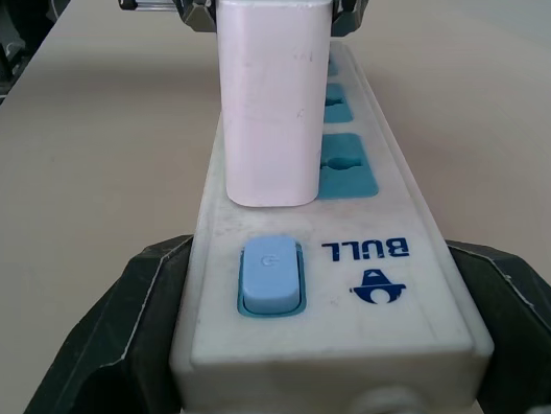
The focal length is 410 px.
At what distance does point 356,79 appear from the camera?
0.16 m

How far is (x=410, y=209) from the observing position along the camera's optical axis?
94 millimetres

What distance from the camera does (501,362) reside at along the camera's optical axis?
6.7cm

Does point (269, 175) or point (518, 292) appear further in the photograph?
point (269, 175)

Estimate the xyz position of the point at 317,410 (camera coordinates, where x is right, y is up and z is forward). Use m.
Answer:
(0.008, -0.036, 0.073)

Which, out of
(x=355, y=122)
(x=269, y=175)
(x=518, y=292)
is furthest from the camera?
(x=355, y=122)

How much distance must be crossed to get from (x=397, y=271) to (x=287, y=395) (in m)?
0.03

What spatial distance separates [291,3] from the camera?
75mm

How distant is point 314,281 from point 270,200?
0.02m

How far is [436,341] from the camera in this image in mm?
67

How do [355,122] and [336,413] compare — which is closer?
[336,413]

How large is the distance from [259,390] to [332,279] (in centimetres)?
2.4

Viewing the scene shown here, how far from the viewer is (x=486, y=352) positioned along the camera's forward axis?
0.07 m

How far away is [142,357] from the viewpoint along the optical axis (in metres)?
0.06

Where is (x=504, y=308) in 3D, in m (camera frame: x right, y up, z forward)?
(0.038, -0.017, 0.067)

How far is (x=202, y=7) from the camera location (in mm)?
81

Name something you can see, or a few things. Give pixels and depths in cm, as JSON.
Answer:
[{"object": "blue switch", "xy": [268, 273], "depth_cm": 7.6}]
